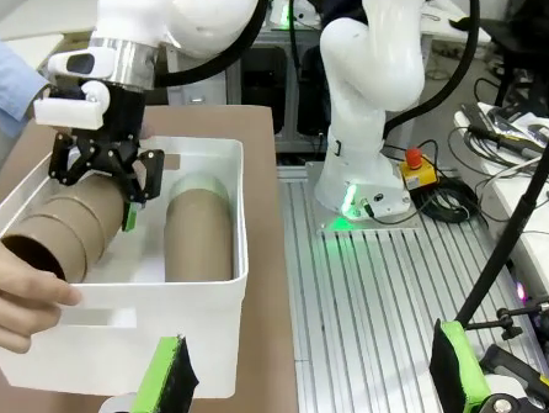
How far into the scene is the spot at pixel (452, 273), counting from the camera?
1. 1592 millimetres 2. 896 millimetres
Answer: 2.
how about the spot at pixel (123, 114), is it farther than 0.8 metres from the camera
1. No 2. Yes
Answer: 1.
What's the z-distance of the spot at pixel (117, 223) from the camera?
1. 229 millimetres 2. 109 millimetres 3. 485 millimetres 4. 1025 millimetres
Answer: 3.
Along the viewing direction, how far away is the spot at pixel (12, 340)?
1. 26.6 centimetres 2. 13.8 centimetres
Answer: 1.
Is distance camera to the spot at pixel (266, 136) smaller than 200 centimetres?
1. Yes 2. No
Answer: 1.
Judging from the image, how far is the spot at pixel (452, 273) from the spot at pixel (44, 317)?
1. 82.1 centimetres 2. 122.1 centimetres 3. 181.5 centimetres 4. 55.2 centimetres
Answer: 1.
